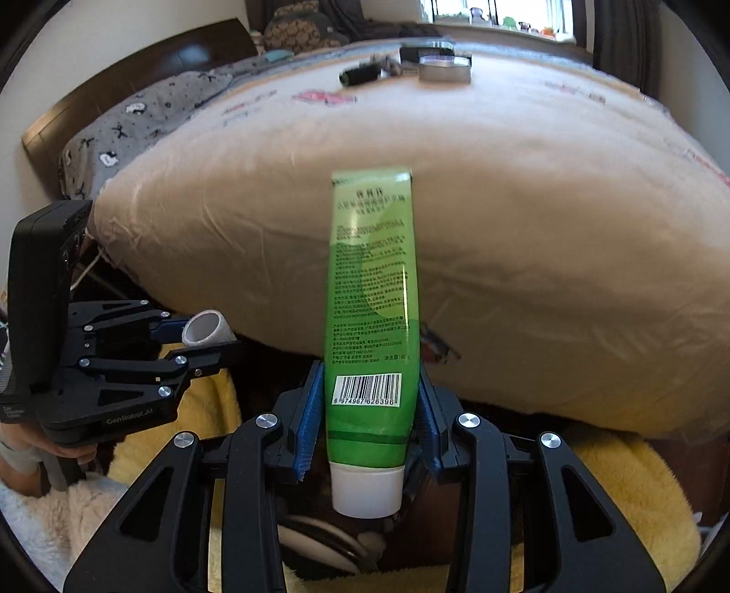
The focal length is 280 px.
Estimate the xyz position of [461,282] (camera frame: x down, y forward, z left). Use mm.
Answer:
(-10, 149, -54)

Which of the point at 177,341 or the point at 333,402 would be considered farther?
the point at 177,341

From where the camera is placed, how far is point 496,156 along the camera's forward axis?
128 mm

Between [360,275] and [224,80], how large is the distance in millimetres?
1222

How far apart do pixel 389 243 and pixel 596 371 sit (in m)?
0.167

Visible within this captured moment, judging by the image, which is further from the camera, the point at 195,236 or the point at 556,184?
the point at 195,236

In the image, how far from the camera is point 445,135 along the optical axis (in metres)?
0.146

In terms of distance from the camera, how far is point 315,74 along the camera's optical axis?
1.506 feet

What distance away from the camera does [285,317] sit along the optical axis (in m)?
0.257

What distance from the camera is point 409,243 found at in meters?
0.116

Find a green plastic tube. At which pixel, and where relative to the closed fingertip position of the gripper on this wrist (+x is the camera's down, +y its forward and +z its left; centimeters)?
[372, 310], offset (-3.2, -2.0, -0.2)

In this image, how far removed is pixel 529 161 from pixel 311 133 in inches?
6.00

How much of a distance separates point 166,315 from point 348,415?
0.504 ft

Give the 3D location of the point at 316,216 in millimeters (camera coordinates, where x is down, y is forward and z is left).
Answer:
(-51, 167, 30)

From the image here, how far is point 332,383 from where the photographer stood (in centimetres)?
10.3

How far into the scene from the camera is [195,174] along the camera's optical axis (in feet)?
0.725

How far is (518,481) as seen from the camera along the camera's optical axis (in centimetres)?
6.3

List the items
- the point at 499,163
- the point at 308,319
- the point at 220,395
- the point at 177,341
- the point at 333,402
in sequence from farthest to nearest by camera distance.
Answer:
the point at 220,395 > the point at 308,319 > the point at 177,341 > the point at 499,163 > the point at 333,402
